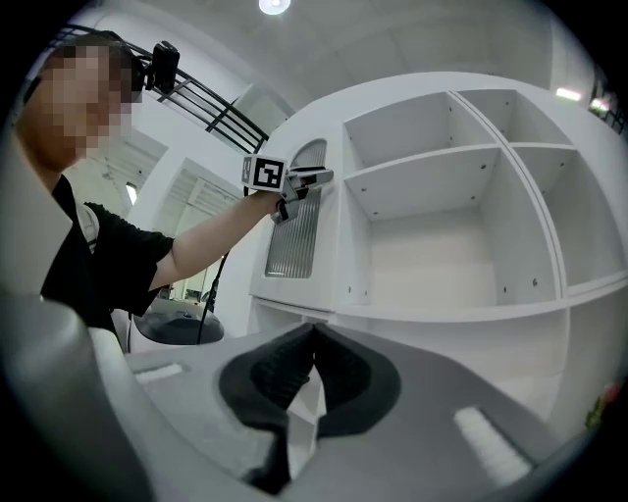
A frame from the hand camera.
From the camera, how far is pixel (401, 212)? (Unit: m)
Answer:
~0.456m
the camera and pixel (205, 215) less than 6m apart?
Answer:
Yes
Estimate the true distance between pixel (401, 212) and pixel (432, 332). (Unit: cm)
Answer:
~38.9cm
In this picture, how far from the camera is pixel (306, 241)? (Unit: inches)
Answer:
~14.2in
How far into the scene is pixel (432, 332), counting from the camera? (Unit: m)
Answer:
~0.322m
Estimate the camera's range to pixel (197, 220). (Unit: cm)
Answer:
~272.9cm
